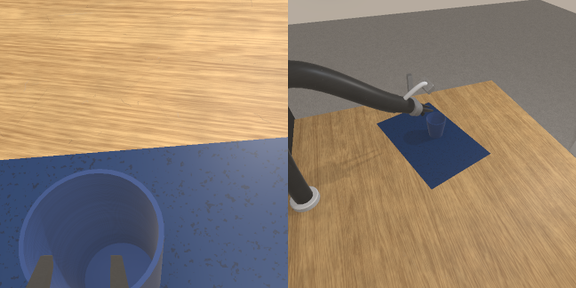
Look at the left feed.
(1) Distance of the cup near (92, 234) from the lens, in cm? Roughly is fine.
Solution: 29 centimeters
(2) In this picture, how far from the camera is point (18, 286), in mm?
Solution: 305 millimeters
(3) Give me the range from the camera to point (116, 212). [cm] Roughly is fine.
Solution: 28 centimeters
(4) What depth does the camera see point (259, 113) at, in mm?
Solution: 363 millimeters
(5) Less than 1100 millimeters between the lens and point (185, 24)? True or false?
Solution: true
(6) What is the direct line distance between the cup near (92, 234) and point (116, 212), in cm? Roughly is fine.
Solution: 3 centimeters
